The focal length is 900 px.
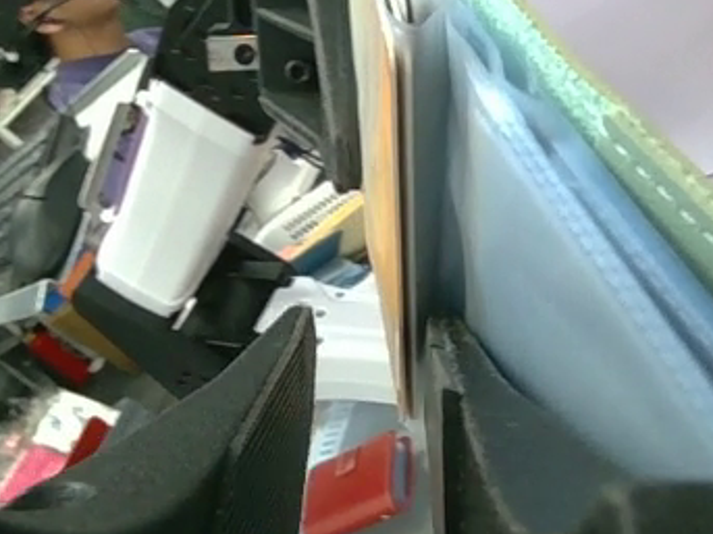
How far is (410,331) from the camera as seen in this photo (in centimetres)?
14.3

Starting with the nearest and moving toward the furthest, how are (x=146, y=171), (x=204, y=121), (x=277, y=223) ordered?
(x=204, y=121)
(x=146, y=171)
(x=277, y=223)

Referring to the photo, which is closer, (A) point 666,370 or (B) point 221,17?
(A) point 666,370

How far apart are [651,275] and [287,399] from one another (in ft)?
0.156

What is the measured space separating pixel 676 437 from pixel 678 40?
0.630 meters

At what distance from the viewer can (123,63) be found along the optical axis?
63.8cm

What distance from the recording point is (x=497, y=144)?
105 mm

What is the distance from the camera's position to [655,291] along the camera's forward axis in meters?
0.088

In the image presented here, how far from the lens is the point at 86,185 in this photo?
1.946ft

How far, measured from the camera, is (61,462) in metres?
3.463

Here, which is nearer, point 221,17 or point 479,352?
point 479,352

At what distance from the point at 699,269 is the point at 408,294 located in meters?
0.057

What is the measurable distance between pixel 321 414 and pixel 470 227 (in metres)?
0.841

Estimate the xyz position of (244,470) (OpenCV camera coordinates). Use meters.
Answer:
(-0.010, 0.019, 0.086)

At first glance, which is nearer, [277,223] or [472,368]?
[472,368]

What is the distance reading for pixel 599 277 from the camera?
0.302ft

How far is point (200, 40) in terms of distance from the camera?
0.338 m

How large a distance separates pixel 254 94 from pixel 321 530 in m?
0.497

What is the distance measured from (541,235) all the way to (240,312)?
433 millimetres

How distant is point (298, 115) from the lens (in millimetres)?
215

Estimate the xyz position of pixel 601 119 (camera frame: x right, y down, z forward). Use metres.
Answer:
(0.026, -0.016, 0.094)

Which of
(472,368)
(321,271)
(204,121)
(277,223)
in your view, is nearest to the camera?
(472,368)

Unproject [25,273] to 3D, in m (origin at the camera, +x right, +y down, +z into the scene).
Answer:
(-0.213, 0.003, 0.592)
